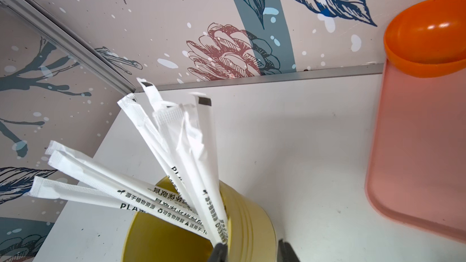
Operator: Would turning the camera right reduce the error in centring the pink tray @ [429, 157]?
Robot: yes
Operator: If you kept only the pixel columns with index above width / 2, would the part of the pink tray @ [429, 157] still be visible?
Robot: yes
